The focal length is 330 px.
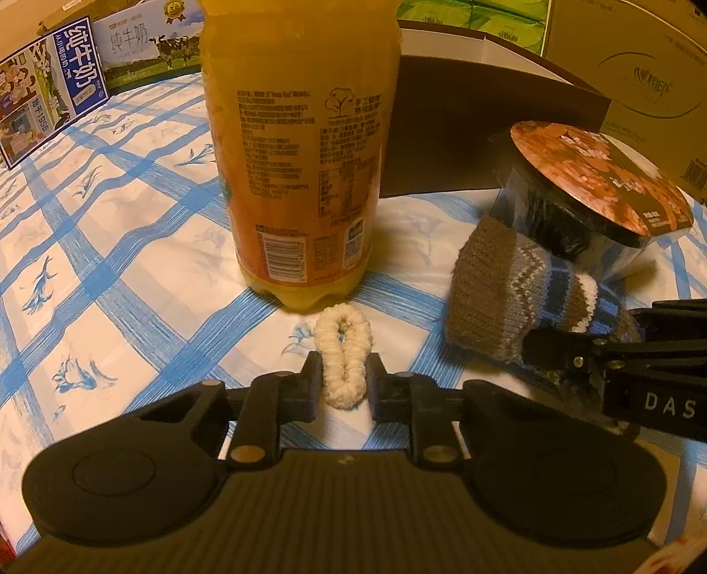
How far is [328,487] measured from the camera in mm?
52

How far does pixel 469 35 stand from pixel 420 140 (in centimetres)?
31.3

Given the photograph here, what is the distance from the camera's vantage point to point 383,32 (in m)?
0.10

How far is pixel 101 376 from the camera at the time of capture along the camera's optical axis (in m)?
0.15

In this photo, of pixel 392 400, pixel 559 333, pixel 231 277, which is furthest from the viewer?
pixel 231 277

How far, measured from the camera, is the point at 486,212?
259mm

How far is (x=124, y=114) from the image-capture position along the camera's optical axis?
0.41 metres

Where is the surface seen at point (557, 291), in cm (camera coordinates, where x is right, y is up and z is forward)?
(10.1, -0.3, 14.1)

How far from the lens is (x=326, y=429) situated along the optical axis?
154mm

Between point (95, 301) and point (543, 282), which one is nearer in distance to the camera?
point (543, 282)

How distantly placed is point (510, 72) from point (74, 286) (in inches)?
14.65

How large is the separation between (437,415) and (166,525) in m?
0.07

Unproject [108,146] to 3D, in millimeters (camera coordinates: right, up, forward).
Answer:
(-341, 194, 334)

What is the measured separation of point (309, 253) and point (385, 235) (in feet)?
0.30

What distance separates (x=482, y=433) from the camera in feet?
0.24

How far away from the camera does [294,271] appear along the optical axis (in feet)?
0.56

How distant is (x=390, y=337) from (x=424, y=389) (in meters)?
0.09

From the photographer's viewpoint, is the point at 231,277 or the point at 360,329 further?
the point at 231,277

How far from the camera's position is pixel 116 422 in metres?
0.06

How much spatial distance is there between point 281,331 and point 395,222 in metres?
0.12

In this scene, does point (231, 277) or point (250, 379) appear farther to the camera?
point (231, 277)

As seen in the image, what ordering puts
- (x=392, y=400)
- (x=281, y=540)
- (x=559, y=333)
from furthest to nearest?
(x=559, y=333), (x=392, y=400), (x=281, y=540)

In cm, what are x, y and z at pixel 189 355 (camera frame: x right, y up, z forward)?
(-9.4, -4.0, 17.2)
